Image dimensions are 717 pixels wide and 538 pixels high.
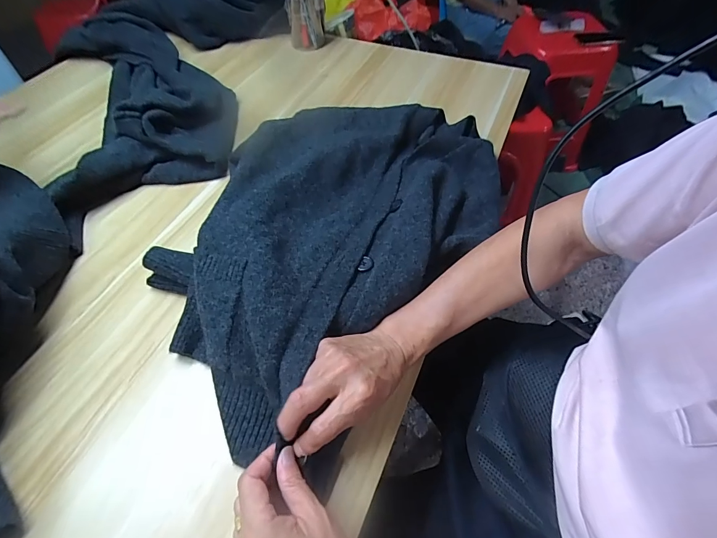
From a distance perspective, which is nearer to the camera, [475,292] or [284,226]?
[475,292]

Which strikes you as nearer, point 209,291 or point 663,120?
point 209,291

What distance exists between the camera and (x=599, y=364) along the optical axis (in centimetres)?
33.2

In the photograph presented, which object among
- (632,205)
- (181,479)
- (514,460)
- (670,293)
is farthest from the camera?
(514,460)

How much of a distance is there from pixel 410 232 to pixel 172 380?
0.320 m

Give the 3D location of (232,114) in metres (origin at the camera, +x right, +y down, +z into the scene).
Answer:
(-0.243, -0.300, 0.692)

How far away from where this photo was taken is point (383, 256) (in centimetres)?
41.5

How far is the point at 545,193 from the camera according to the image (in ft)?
5.340

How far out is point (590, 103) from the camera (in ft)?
4.238

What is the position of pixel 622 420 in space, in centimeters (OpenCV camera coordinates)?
(20.9, 12.0, 28.2)

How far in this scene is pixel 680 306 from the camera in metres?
0.256

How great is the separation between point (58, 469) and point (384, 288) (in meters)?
0.377

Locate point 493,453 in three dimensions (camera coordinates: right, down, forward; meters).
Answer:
(0.154, 0.210, 0.405)

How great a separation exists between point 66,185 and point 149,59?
1.342ft

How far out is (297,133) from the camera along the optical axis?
0.562 m

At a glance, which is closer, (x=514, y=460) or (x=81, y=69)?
(x=514, y=460)

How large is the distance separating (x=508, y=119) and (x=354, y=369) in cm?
56.4

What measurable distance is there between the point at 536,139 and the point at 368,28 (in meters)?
0.626

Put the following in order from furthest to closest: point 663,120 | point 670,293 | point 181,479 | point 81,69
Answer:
point 663,120
point 81,69
point 181,479
point 670,293

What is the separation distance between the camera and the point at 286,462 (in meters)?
0.313

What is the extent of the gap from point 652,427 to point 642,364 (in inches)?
1.84

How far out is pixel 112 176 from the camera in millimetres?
546

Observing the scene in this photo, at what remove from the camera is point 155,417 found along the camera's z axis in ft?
1.240
